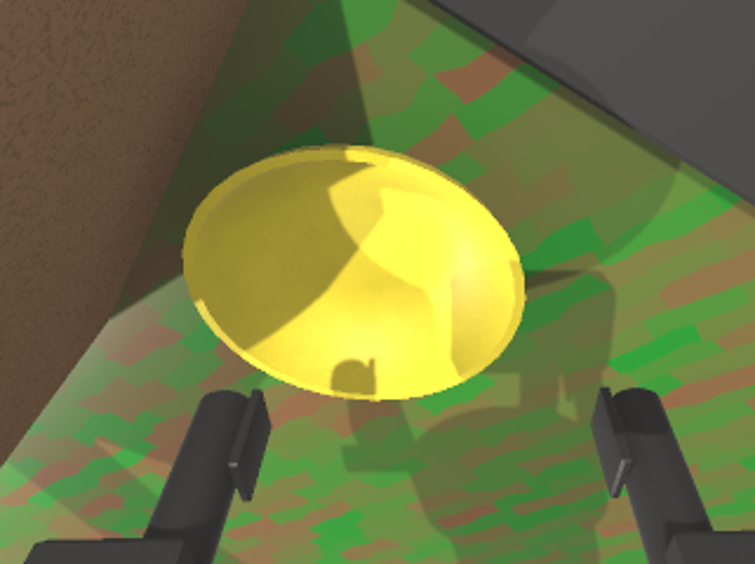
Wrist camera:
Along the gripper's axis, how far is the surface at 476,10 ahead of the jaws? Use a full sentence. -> To be level with the surface at 476,10, the gripper must still advance 0.065 m.
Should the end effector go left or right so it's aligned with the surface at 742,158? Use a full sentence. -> The side of the gripper that the surface at 742,158 is on is the right.
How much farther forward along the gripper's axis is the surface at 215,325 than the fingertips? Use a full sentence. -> The fingertips would draw even with the surface at 215,325 after a forward move of 0.053 m.
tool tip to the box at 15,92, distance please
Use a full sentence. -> From the end effector fingertips to the box it is 0.085 m.
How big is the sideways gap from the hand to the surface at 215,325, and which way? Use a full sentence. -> The left-right offset of the surface at 215,325 with respect to the end effector is 0.068 m to the left.
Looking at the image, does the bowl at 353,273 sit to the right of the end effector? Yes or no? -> No.
